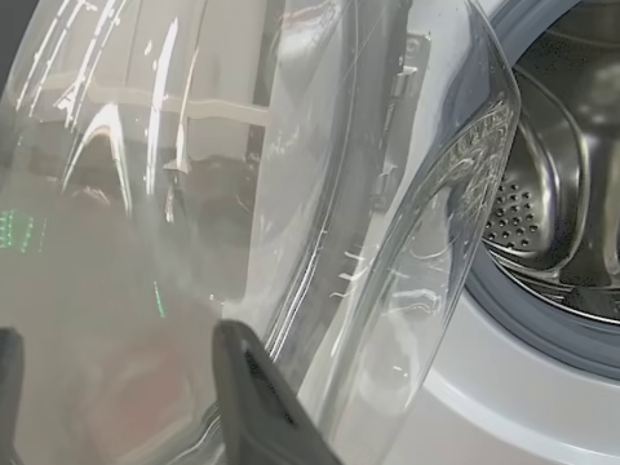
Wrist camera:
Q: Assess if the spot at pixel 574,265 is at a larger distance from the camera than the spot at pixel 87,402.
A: Yep.
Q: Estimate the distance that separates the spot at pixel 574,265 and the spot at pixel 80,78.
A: 749 mm.
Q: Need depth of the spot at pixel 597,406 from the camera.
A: 545 mm.
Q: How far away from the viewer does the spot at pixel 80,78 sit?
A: 132 mm.
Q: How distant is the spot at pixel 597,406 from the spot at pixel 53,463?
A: 478 mm.
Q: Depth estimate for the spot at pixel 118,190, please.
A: 142 mm.
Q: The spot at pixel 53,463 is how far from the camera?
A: 161 mm.
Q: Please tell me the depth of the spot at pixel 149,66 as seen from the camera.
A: 144 mm.
